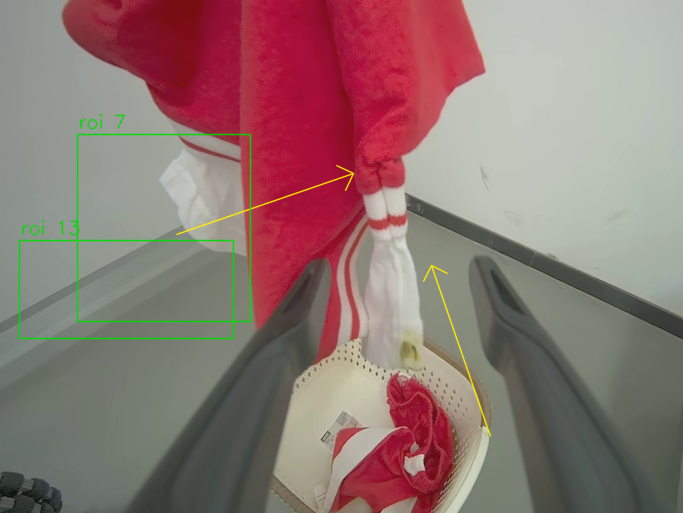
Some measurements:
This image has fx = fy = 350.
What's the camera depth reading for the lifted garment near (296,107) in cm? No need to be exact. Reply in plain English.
Approximately 12 cm.
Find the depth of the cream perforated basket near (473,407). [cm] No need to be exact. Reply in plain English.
Roughly 43 cm from the viewpoint.
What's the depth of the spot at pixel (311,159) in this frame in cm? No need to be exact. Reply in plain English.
That's 13 cm.
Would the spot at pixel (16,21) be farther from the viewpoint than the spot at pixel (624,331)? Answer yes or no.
no
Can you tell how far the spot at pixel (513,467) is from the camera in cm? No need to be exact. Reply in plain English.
49 cm, roughly.
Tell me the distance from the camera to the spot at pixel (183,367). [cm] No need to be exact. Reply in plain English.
I'd say 67 cm.
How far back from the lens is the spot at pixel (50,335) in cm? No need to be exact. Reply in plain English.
The depth is 75 cm.
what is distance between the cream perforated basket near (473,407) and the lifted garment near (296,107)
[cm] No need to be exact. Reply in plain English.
They're about 44 cm apart.
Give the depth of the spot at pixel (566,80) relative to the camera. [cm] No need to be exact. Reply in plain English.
That's 58 cm.
